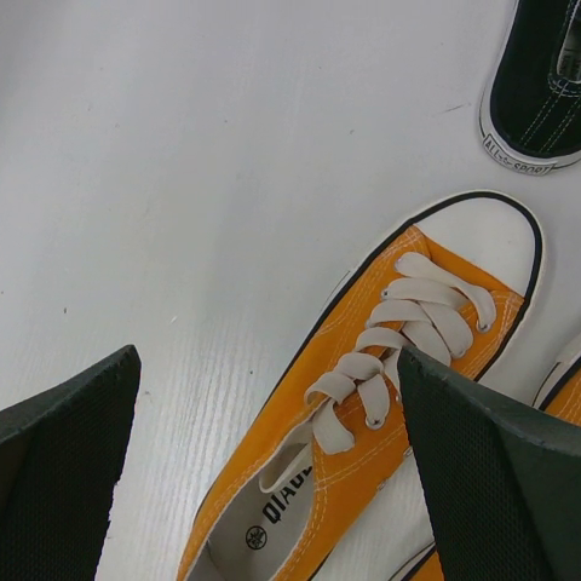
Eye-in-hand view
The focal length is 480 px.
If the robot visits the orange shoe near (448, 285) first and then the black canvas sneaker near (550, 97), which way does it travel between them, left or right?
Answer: Right
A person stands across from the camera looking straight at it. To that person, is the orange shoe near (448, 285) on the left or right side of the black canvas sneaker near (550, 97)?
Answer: Right
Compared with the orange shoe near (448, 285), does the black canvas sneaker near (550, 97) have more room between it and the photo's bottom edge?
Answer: Yes
